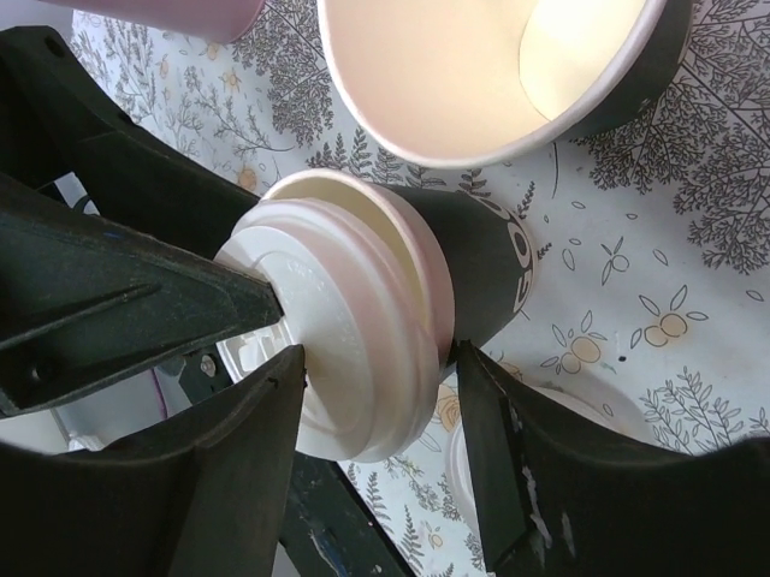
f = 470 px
With respect to the fingers, the cup at pixel (455,83) is located on the right.
Ignoring sideways offset, the cup at pixel (455,83) is ahead of the fingertips along the approach axis by 7.4 centimeters.
The left/right gap between the gripper fingers and the white lid at pixel (369,360) measures 0.3 centimeters to the left.
